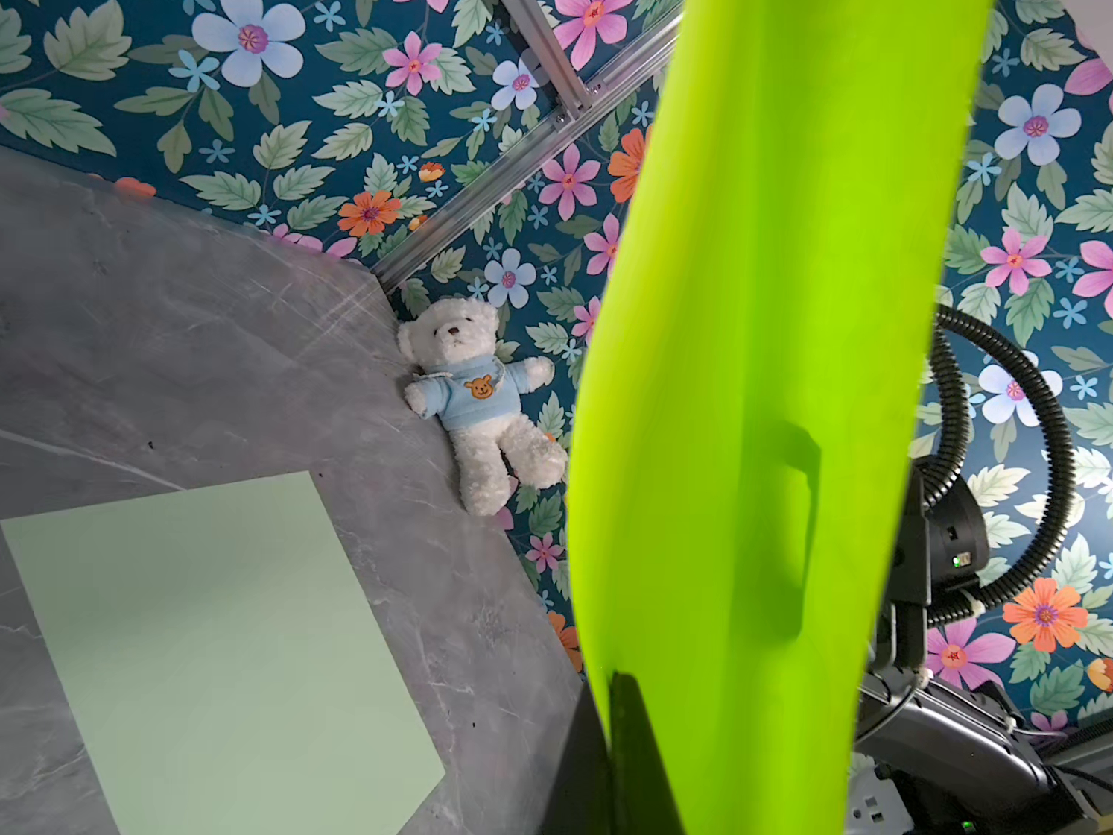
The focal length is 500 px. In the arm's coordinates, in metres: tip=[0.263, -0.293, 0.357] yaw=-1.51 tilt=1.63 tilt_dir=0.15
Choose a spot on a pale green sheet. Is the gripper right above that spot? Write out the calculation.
Pale green sheet: at (241, 704)
Going straight down, the gripper lands: below the picture
Gap right in the picture ≈ 0.029 m
Gap up in the picture ≈ 0.195 m
Picture right, in the arm's axes = (cos(yaw), sin(yaw)) = (cos(-1.51), sin(-1.51)) = (0.061, -0.998)
Picture up, in the arm's axes = (-sin(yaw), cos(yaw)) = (0.998, 0.061)
Move = gap right × picture right + gap up × picture up = 0.029 × (0.061, -0.998) + 0.195 × (0.998, 0.061) = (0.196, -0.017) m
New position = tip + move = (0.263, -0.293) + (0.196, -0.017) = (0.459, -0.310) m
Length of the move = √(0.196² + (-0.017)²) = 0.197 m
Lined up (within 0.02 m)? 0.197 ≥ 0.02, so no
